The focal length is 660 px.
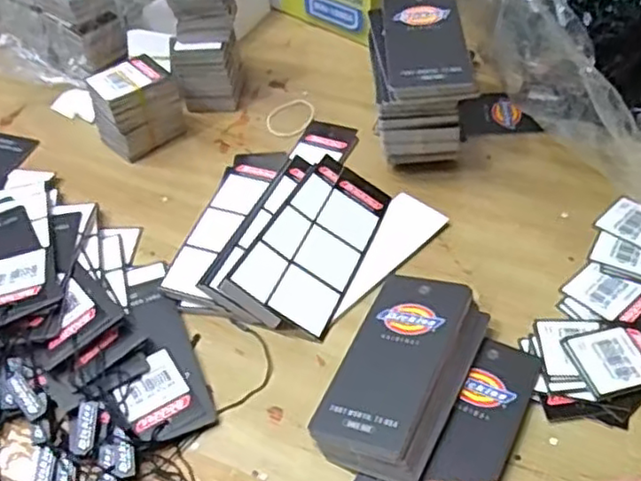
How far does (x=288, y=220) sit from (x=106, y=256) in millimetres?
118

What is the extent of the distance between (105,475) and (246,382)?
0.270ft

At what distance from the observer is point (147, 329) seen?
0.370 metres

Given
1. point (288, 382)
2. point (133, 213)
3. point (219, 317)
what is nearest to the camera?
point (288, 382)

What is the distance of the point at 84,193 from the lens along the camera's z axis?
46.3cm

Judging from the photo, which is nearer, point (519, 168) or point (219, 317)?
point (219, 317)

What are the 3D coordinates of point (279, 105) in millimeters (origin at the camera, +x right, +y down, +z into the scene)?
(-32, -105, 524)

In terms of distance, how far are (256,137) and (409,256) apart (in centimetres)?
16.2

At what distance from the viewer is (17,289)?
0.374 m

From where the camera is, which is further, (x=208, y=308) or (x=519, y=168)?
(x=519, y=168)

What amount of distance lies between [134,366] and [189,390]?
3.4 cm

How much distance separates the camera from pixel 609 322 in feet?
1.175

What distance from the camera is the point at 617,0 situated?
0.465 metres

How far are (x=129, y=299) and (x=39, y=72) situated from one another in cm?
26.4

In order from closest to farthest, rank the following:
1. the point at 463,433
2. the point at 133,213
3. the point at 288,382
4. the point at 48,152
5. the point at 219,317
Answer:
1. the point at 463,433
2. the point at 288,382
3. the point at 219,317
4. the point at 133,213
5. the point at 48,152

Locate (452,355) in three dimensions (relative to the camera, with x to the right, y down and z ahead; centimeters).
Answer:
(6.7, 5.9, 33.4)

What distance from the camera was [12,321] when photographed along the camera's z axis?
357 millimetres

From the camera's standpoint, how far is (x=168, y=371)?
35.5 centimetres

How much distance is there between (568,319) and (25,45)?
0.467 m

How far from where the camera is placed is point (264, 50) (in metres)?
0.576

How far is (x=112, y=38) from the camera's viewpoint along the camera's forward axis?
0.537 m

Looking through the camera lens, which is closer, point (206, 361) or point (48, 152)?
point (206, 361)

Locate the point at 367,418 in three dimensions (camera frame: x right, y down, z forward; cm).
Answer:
(2.3, 8.5, 31.4)
